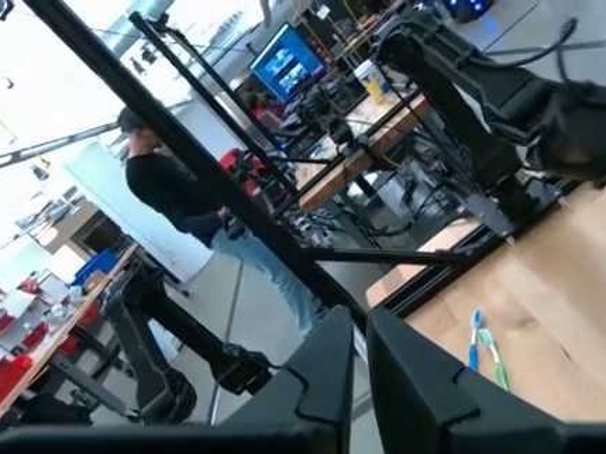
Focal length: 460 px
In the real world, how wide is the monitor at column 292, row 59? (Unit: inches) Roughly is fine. It measures about 15 in.
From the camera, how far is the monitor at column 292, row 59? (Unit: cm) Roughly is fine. Roughly 334 cm.
